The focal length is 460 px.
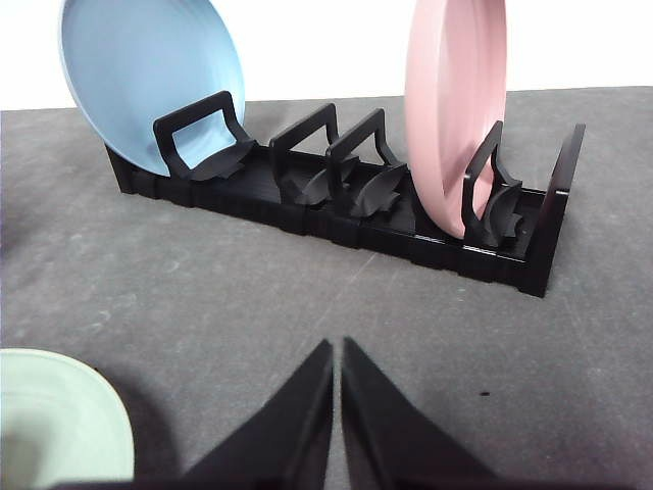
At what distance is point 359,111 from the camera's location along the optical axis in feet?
2.104

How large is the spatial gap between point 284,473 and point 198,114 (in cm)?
43.2

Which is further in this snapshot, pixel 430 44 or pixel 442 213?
pixel 442 213

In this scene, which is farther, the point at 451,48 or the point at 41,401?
the point at 451,48

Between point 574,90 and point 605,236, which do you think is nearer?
point 605,236

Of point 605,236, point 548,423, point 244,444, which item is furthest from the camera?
point 605,236

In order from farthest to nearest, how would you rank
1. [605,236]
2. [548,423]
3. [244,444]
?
[605,236]
[548,423]
[244,444]

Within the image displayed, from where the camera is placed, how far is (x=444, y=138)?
349 millimetres

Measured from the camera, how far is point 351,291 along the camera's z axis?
32.4 centimetres

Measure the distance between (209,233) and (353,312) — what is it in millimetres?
160

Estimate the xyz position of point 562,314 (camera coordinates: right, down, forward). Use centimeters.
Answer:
(14.4, 4.5, 29.5)

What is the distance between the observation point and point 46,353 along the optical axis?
9.93 inches

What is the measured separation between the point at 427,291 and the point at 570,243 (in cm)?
12.9

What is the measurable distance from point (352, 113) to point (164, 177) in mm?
295

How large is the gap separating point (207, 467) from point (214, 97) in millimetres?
447

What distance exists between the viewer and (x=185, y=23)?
47.2 cm

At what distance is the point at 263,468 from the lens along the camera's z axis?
0.227ft

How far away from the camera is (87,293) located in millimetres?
336

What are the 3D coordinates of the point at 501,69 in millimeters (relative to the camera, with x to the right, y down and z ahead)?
(139, -146, 389)

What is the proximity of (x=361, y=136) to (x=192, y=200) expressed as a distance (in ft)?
0.557

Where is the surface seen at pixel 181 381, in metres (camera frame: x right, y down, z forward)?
(-0.089, 0.079, 0.266)

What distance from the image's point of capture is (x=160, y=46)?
455mm

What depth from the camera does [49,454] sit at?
0.741ft
